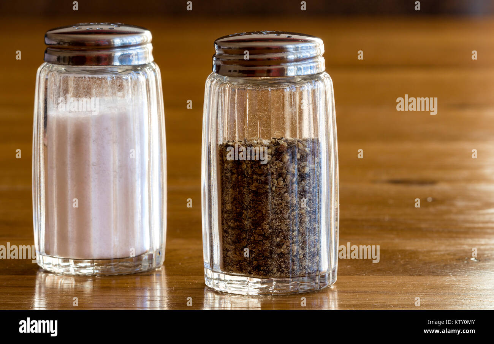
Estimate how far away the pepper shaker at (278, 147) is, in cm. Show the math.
Opposite edges: (270, 31), (270, 294)
True size ≈ 8.4 cm
Apparent size = 294 − 31 = 263 px
Focal length ≈ 1440 px
Depth = focal length × true size ÷ apparent size = 1440 × 8.4 ÷ 263 = 46.0 cm
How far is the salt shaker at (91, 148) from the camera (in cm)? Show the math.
Opposite edges: (99, 23), (99, 275)
True size ≈ 8.4 cm
Apparent size = 275 − 23 = 252 px
Depth = focal length × true size ÷ apparent size = 1440 × 8.4 ÷ 252 = 48.0 cm
